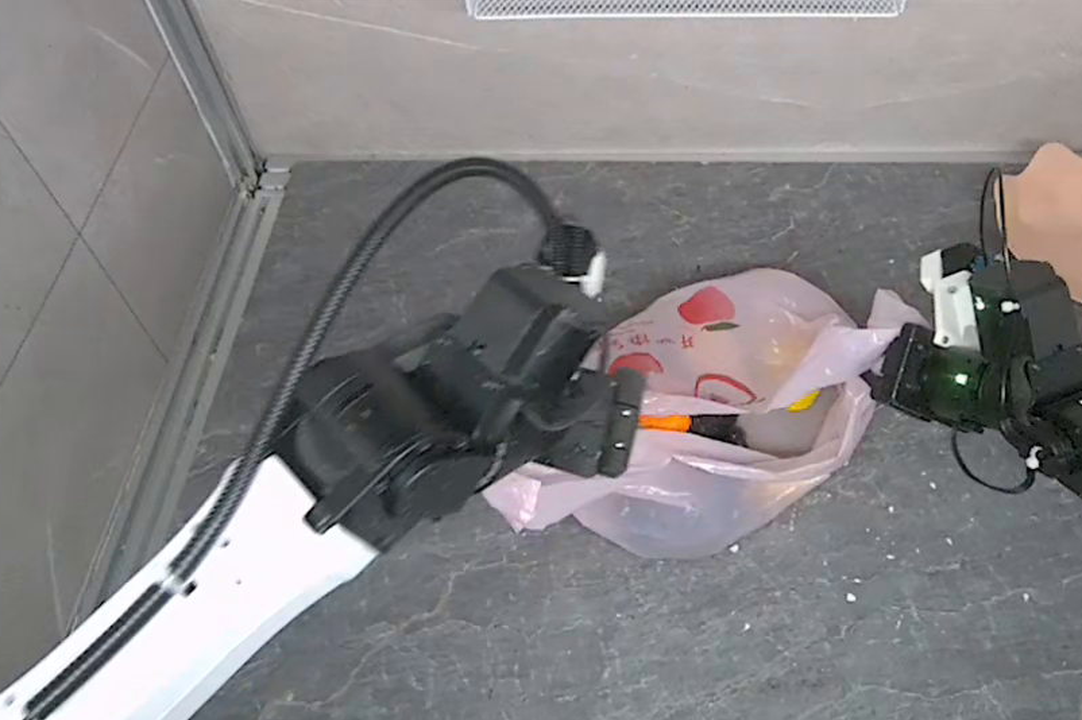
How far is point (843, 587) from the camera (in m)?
0.89
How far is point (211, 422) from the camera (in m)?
1.00
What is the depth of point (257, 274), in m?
1.13
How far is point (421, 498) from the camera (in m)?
0.45
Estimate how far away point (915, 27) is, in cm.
111.2
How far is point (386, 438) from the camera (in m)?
0.44
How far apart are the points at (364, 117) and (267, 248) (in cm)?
19.7
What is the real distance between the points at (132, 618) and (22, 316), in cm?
58.0
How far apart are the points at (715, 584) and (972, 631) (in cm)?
22.8
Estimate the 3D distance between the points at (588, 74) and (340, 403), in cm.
77.3
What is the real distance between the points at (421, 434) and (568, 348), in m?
0.09
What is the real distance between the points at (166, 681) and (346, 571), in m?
0.08
